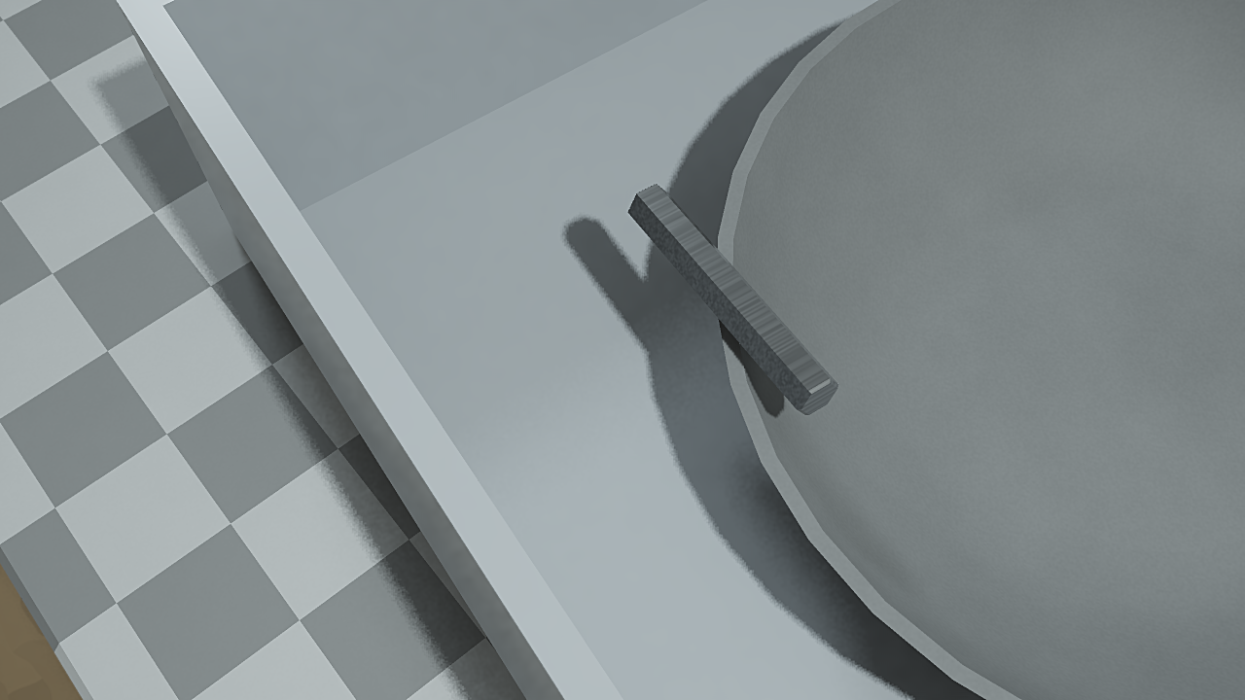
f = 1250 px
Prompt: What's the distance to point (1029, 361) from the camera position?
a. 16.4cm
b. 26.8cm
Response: b

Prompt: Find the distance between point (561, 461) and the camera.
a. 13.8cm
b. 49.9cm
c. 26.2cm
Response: c

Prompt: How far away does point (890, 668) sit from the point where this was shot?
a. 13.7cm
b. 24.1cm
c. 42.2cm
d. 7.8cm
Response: b

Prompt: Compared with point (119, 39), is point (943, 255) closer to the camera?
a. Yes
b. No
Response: a

